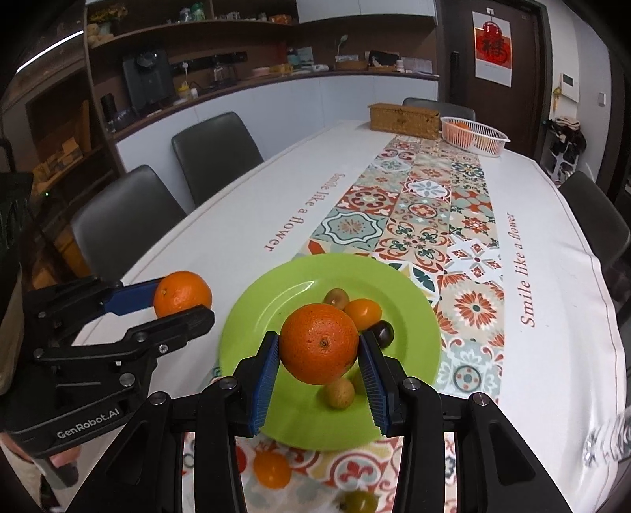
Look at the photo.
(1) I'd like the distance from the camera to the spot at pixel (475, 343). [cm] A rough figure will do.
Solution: Around 21 centimetres
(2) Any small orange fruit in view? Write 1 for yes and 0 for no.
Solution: 1
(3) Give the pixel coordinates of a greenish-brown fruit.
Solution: (336, 297)
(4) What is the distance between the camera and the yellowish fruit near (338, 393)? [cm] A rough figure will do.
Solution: Around 18 centimetres
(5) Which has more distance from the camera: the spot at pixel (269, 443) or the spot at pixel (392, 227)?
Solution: The spot at pixel (392, 227)
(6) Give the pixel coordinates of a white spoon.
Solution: No white spoon visible
